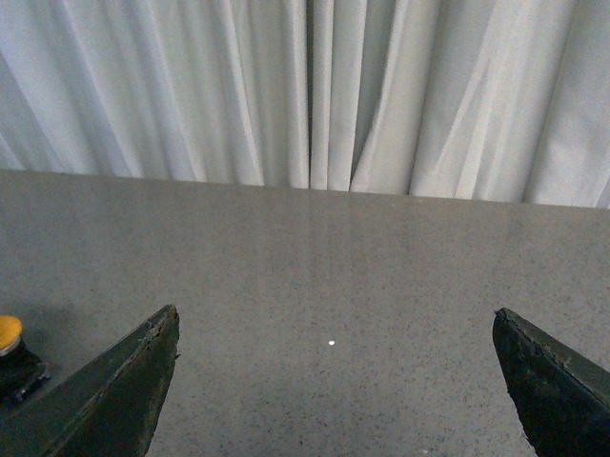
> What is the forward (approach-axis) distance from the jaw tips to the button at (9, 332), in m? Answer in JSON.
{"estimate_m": 0.164}
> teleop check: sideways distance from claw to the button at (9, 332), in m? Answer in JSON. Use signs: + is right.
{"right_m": -0.268}
